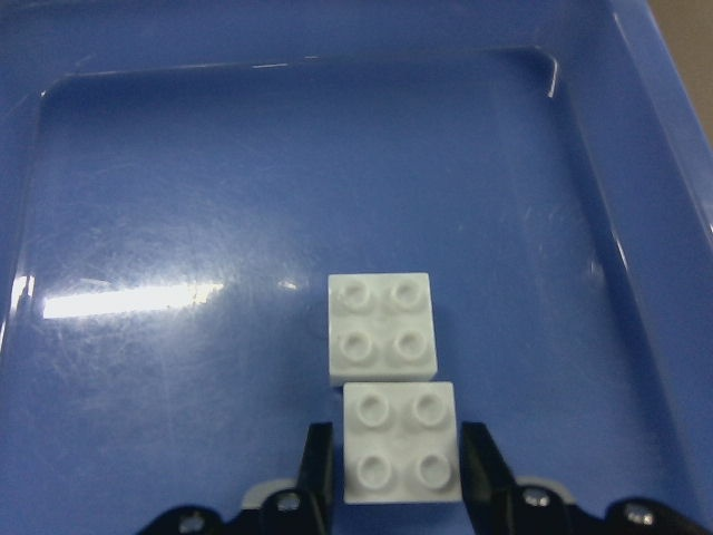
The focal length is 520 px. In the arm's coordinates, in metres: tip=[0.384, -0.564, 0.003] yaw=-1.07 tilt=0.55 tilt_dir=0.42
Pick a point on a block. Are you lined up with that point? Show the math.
Block: pixel (399, 424)
Going straight down, the gripper lands at: (396, 454)
Gap right in the picture ≈ -0.001 m
Gap up in the picture ≈ 0.006 m
Picture right, in the arm's axes = (cos(yaw), sin(yaw)) = (cos(-1.07), sin(-1.07)) = (0.480, -0.877)
Picture up, in the arm's axes = (-sin(yaw), cos(yaw)) = (0.877, 0.480)
Move = gap right · picture right + gap up · picture up = -0.001 · (0.480, -0.877) + 0.006 · (0.877, 0.480) = (0.005, 0.004) m
New position = tip + move = (0.384, -0.564) + (0.005, 0.004) = (0.389, -0.560) m
Distance to move = √(0.005² + 0.004²) = 0.006 m
Lined up (within 0.02 m)? 0.006 < 0.02, so yes
